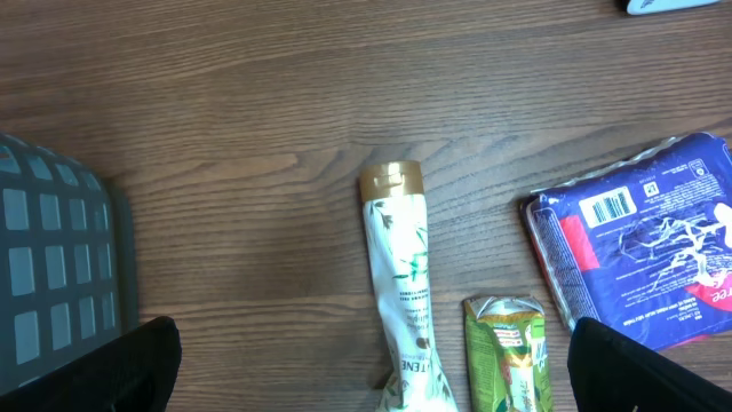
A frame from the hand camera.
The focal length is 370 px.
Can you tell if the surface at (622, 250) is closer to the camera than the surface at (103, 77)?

Yes

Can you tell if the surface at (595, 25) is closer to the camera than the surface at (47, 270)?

No

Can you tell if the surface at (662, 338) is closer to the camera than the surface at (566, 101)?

Yes

